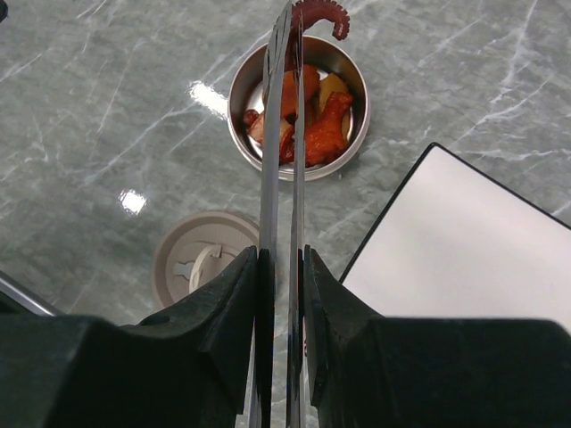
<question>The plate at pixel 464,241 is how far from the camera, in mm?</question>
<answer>Approx. 303 mm</answer>
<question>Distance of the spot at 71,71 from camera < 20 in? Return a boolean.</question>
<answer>True</answer>
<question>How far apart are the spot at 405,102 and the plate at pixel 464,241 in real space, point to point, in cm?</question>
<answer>Approx. 13.6 cm</answer>
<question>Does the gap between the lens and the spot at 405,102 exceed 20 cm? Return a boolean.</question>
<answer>True</answer>
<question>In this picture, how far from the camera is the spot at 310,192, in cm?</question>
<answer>Approx. 32.6 cm</answer>
